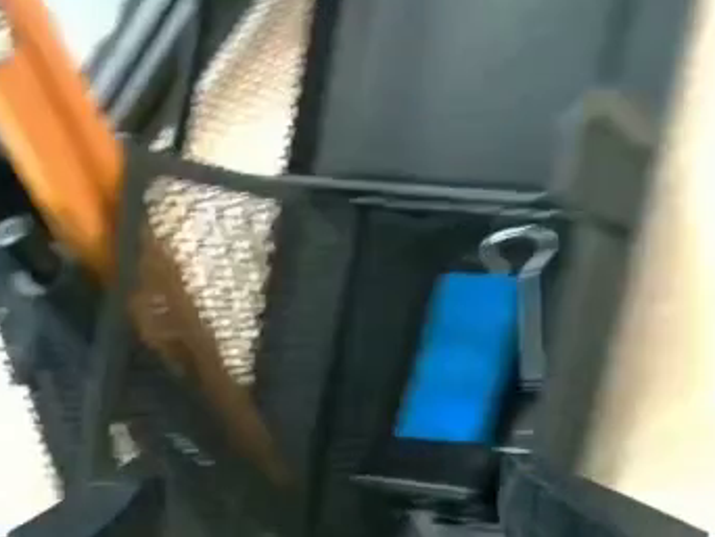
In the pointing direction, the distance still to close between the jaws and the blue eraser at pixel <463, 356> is 5.4 centimeters.
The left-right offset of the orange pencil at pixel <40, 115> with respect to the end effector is 4.4 centimeters left.
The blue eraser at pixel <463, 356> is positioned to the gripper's right.
